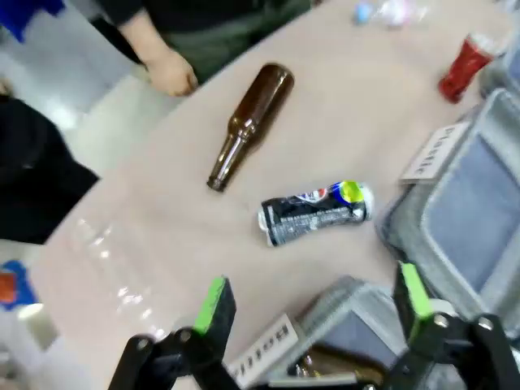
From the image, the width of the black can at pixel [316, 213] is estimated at 2 in.
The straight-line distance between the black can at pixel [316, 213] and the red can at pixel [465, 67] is 13 in.
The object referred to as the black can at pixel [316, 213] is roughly 5 in long.
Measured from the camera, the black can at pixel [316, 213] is 13 in away.
